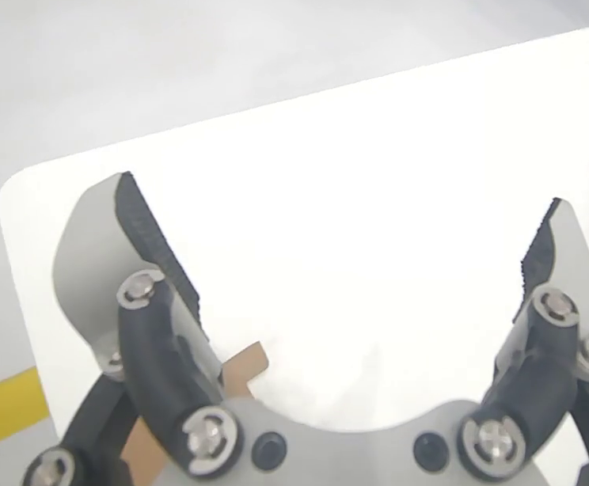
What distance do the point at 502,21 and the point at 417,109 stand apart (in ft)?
5.828

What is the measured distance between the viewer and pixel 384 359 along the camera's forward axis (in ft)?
0.977

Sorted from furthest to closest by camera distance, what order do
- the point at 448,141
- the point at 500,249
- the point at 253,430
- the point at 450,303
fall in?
the point at 448,141 → the point at 500,249 → the point at 450,303 → the point at 253,430

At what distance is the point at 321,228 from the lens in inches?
13.16

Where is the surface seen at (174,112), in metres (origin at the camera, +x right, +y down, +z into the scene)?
(-0.354, -0.384, 1.131)

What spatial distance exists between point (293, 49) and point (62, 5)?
0.779 metres

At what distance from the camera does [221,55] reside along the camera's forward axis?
4.117ft

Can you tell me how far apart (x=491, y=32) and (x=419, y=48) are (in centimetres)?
48.4

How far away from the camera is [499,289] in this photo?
340mm

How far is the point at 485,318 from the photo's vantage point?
0.326 metres

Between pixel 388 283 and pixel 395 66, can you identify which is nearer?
pixel 388 283

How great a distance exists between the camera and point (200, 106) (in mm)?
1155

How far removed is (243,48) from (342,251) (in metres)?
1.196

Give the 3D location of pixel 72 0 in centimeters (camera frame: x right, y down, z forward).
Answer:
(-76.5, -82.0, 126.7)

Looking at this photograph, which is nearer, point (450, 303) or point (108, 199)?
point (108, 199)

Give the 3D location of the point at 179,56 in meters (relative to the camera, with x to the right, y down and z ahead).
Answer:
(-0.382, -0.607, 1.226)

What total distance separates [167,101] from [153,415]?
121.3 centimetres

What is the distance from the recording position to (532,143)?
43.2 centimetres

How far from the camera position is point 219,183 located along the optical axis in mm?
335

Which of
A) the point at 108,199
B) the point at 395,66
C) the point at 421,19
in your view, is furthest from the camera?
the point at 421,19

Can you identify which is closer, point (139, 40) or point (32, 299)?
point (32, 299)

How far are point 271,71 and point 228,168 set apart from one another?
1050 millimetres

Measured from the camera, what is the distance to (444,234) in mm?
355
